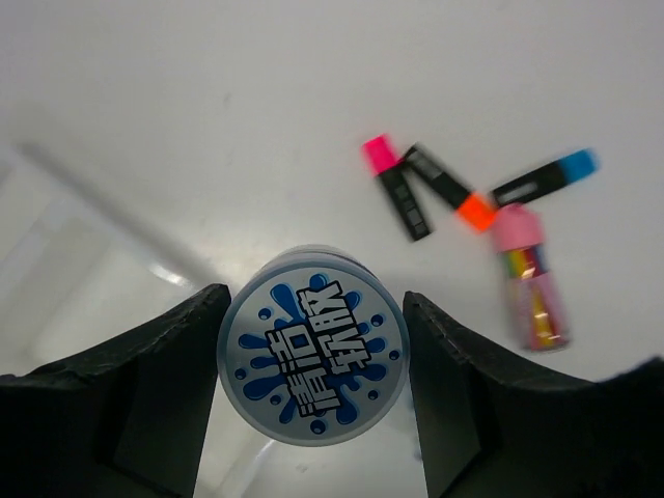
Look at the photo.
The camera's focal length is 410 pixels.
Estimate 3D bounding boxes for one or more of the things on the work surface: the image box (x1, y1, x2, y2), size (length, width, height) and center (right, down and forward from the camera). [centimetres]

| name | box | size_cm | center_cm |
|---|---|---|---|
| black highlighter pen | [362, 135, 431, 241] | [10.3, 2.5, 1.5] | [6.1, -5.7, 39.1] |

